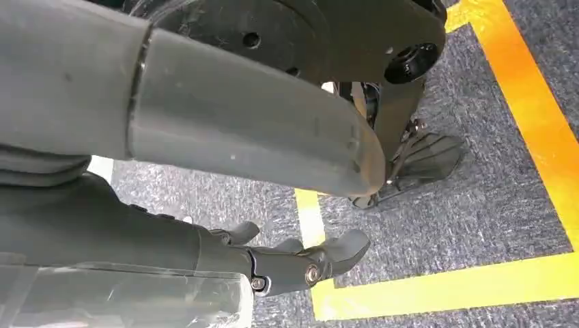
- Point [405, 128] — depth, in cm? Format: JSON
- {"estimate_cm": 42.3}
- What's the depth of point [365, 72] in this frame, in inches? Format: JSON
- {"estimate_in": 10.8}
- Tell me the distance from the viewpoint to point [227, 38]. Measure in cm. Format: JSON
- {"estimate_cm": 14.9}
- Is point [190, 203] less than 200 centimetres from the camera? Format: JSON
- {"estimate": true}
